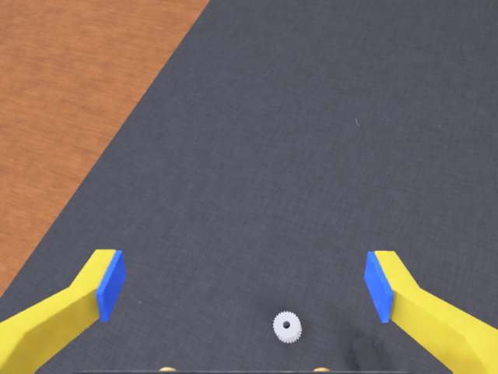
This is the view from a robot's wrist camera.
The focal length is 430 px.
| TCP centering move for the gear (mm; positive means right and up) | [28, -135] |
| point (172, 262) left or right of hand | left |
| gripper advance to level with the gear (mm) | 113 |
| point (301, 80) fingertip range (mm) | 341 |
| point (215, 276) height off gripper centerline, wrist view (mm; count up as positive) | -131 |
| point (215, 276) L/R of the fingertips | left |
